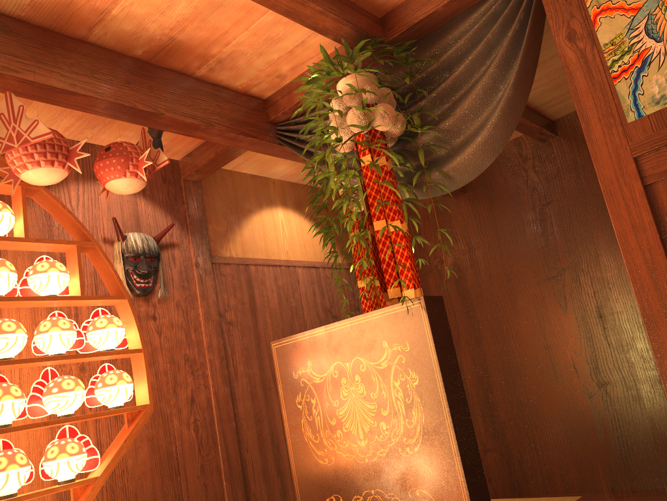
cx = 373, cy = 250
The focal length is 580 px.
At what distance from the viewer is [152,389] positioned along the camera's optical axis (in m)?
2.96

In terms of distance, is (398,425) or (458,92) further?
(458,92)

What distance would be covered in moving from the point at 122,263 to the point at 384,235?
5.00ft

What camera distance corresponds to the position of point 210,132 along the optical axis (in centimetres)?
274

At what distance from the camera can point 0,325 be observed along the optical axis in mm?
1959

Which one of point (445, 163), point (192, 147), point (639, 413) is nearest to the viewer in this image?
point (445, 163)

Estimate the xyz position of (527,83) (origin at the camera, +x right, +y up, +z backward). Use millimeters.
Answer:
(596, 646, -2228)

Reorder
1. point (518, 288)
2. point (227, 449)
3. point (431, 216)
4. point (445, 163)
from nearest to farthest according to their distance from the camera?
point (445, 163), point (227, 449), point (518, 288), point (431, 216)

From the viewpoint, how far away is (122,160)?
2180 millimetres

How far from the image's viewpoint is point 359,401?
223cm

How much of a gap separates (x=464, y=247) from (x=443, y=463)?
2.70 m

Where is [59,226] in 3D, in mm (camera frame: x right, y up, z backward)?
(-1554, 118, -2847)

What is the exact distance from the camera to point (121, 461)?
2.73 metres

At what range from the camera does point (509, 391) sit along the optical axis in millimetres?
4259

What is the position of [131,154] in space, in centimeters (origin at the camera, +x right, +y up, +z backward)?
(-93, 37, -220)

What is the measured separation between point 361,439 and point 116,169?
1.39 metres

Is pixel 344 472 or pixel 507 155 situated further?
pixel 507 155

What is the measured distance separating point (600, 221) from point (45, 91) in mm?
3296

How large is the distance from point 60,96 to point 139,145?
1.10 ft

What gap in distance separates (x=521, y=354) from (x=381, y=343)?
2309mm

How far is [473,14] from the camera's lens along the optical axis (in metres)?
2.37

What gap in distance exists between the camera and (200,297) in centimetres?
334

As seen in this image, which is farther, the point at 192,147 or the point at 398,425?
the point at 192,147
